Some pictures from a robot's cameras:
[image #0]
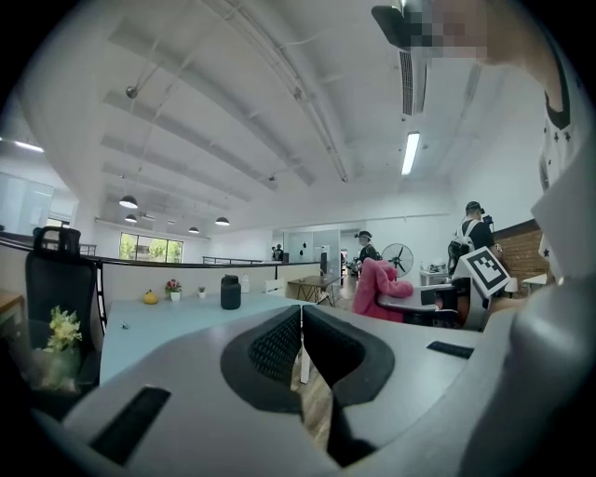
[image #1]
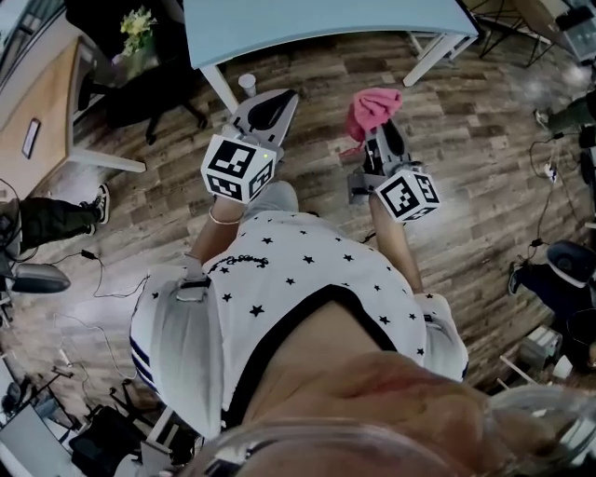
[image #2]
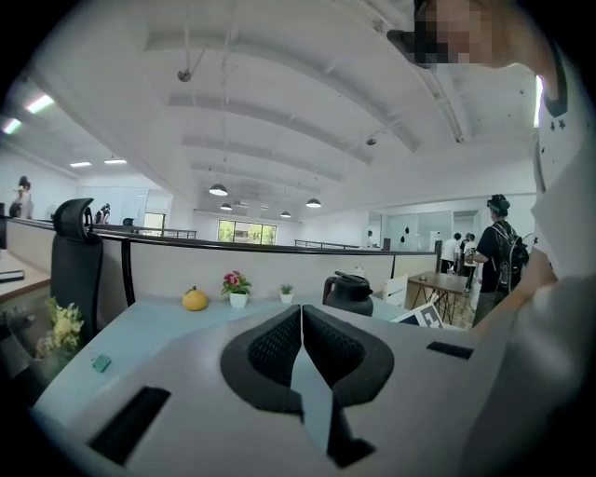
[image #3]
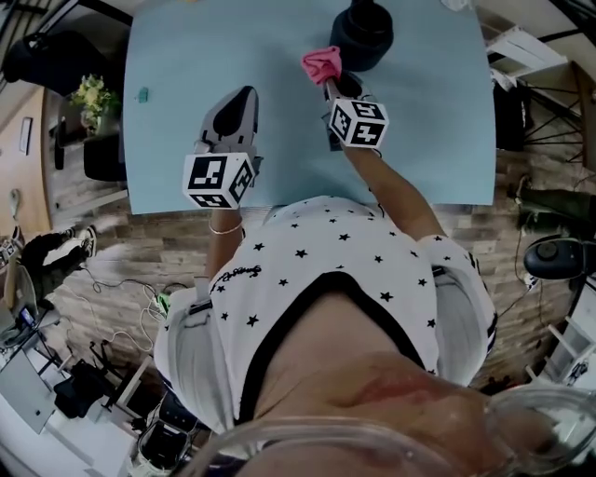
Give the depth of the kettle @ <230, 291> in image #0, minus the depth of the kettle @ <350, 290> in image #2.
0.47m
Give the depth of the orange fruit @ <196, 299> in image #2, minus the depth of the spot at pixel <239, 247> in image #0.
-5.05m
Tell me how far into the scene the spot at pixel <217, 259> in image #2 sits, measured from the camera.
0.55m
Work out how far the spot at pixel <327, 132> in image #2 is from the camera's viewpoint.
2.99m
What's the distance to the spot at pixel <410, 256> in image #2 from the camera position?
1.32m
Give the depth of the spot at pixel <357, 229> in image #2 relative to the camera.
4.41m
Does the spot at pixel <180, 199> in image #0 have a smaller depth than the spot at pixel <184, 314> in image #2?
no
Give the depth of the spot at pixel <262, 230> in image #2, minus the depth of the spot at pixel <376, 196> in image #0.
2.05m
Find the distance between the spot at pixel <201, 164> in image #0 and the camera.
3.36m
